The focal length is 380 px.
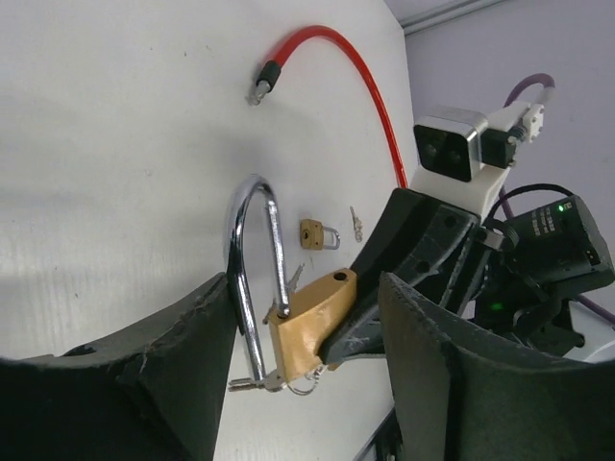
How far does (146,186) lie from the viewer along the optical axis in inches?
9.05

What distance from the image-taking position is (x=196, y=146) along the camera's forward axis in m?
0.268

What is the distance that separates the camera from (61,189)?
0.187 m

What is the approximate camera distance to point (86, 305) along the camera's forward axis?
0.631 ft

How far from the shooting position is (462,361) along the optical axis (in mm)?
65

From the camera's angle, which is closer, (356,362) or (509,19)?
(356,362)

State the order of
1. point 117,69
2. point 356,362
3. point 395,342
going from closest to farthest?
1. point 395,342
2. point 117,69
3. point 356,362

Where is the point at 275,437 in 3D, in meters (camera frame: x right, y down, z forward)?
(-0.027, 0.170, 0.313)

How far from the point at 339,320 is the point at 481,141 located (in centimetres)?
13.6

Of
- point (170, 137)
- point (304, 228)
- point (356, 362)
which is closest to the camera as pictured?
point (170, 137)

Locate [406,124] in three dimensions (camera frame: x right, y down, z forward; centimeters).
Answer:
(20.1, -22.3, 76.3)

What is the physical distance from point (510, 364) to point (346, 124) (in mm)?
469

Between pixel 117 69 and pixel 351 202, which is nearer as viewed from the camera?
pixel 117 69

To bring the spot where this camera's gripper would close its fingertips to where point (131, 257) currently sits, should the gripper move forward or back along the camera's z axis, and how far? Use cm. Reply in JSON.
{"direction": "forward", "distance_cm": 6.7}

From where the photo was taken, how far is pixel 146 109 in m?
0.234

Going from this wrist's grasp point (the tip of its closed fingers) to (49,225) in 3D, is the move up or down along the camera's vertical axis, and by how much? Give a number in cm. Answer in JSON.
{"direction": "up", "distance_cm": 2.2}

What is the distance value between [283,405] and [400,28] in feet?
2.551

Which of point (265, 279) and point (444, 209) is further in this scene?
point (265, 279)

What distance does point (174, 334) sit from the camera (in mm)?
84

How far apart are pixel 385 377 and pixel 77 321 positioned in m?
0.449

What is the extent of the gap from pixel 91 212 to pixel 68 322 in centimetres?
5.7

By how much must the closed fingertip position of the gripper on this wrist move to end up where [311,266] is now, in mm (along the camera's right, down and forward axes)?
(4, 15, 241)

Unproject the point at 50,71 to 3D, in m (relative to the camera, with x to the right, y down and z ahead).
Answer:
(-0.130, -0.082, 0.187)

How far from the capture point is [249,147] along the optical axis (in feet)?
1.049

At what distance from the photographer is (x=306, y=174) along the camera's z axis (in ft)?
1.303

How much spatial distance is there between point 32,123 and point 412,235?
0.214 m

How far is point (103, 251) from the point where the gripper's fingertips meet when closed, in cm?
12.3
